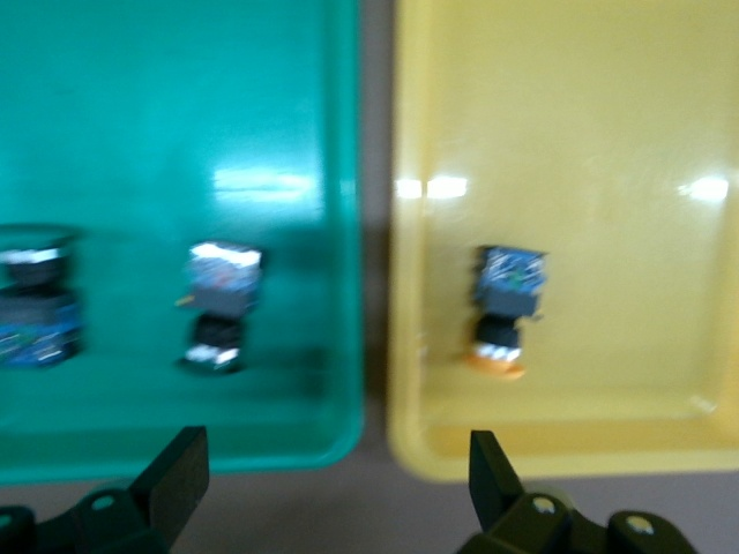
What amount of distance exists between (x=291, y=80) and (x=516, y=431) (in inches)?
10.55

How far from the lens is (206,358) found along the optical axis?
0.255 m

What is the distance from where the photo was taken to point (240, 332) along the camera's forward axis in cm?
26.4

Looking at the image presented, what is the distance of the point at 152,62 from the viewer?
255mm

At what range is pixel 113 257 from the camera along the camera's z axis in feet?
0.886

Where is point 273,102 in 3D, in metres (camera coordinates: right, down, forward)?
(-0.059, -0.104, 0.263)

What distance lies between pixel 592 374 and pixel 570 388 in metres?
0.018

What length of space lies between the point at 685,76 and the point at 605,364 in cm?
19.3

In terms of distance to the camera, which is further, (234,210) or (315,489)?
(315,489)

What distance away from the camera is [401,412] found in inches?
10.70

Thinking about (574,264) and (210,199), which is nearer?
(210,199)

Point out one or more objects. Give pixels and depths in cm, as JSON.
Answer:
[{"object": "yellow-capped button", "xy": [506, 306], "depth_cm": 26.6}]

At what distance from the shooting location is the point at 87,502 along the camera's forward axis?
106 millimetres

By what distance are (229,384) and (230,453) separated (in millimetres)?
42

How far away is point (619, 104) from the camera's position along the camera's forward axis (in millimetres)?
280

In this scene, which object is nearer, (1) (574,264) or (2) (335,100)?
(2) (335,100)

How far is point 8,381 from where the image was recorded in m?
0.275

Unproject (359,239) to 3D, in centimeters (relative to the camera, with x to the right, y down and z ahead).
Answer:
(-0.8, -2.4, 27.8)
